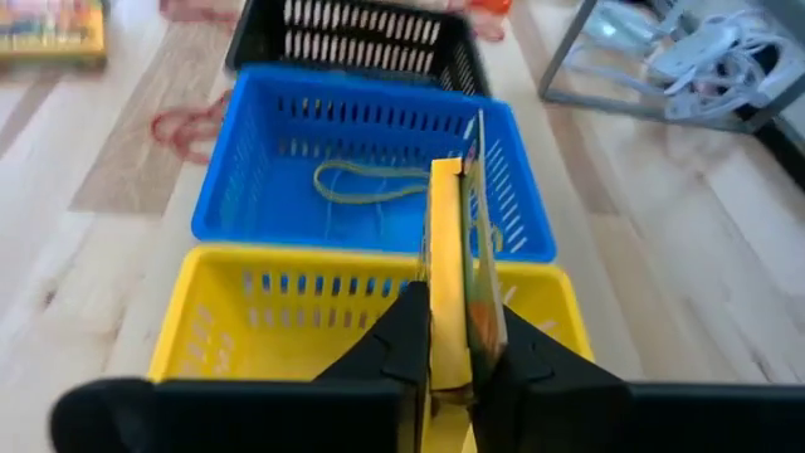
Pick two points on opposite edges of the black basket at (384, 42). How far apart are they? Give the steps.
Real span ~ 15.5 cm
Opposite edges: (237, 29), (477, 53)
Span in the image = sqrt((477 - 237)**2 + (53 - 29)**2) = 241 px
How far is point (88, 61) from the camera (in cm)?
27.6
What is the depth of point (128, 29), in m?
0.307
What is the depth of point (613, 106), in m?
0.373
